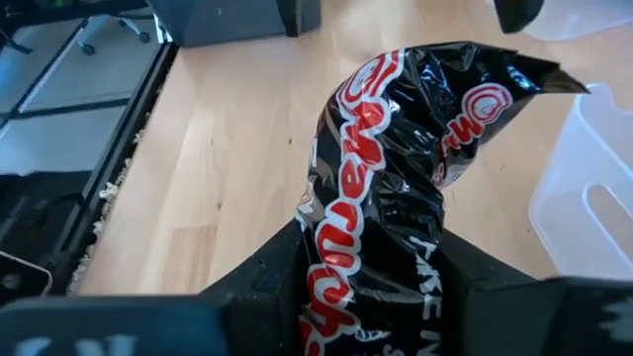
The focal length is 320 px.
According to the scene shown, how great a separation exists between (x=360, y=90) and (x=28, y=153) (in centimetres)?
202.2

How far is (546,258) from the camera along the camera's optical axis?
0.595ft

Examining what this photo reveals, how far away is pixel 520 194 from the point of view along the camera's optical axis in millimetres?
207

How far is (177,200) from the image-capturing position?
246 millimetres

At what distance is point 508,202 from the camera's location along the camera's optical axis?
0.672ft

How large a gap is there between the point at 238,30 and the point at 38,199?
25.2 cm

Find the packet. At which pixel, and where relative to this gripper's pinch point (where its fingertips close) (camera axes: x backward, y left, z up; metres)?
[386, 198], offset (0.033, -0.007, 0.014)

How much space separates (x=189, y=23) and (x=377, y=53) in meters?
0.211

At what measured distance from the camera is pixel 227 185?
0.810 ft

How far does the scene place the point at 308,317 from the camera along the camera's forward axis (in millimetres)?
75

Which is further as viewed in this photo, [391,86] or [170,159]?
[170,159]

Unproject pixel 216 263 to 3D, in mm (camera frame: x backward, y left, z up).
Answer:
(-210, 64, -56)

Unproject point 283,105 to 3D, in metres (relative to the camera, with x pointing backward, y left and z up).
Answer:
(-0.294, 0.028, 0.066)

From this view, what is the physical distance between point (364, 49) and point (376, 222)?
291 millimetres

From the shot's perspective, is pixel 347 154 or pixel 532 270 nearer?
pixel 347 154

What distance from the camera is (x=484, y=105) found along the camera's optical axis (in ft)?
0.258

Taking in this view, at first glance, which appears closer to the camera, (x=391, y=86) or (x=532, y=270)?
(x=391, y=86)

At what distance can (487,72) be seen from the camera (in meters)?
0.077
